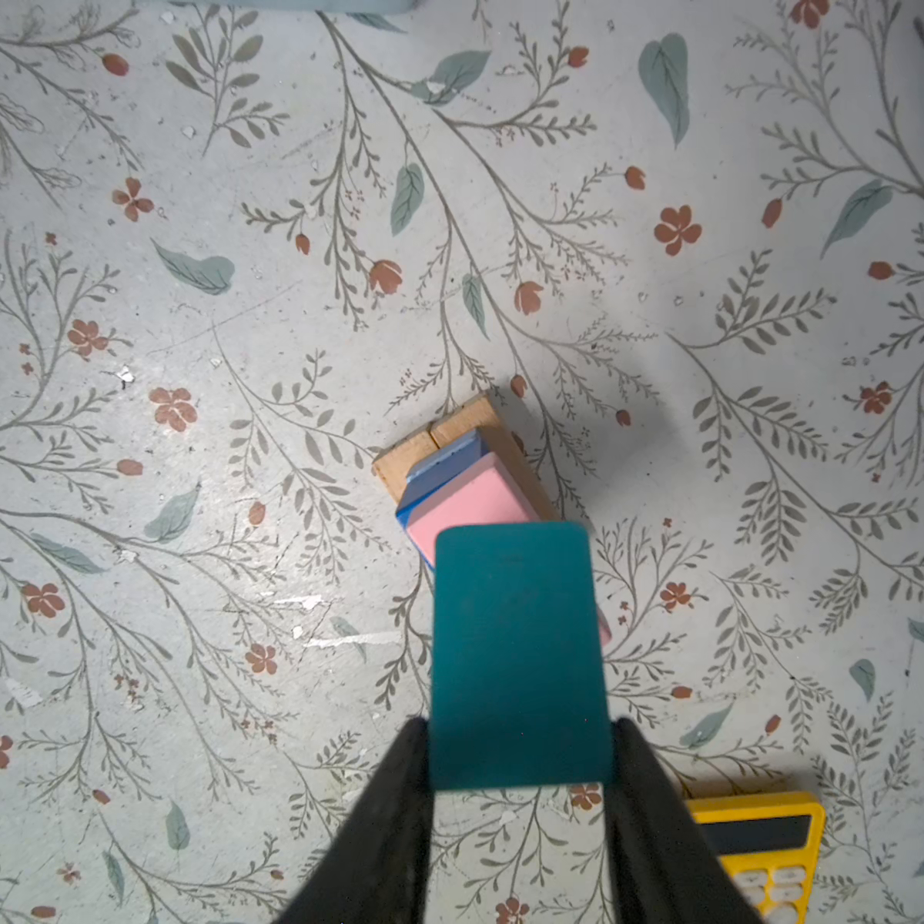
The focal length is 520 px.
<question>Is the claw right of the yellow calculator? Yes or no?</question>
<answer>No.</answer>
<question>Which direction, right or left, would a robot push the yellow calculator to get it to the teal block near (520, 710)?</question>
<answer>Left.</answer>
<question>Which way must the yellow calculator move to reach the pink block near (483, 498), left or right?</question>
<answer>Left.</answer>
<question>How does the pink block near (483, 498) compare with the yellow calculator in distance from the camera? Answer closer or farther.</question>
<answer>Closer.</answer>
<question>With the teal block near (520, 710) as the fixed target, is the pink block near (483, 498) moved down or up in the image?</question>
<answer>Down.</answer>
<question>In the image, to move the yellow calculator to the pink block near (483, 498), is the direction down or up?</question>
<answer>Up.</answer>
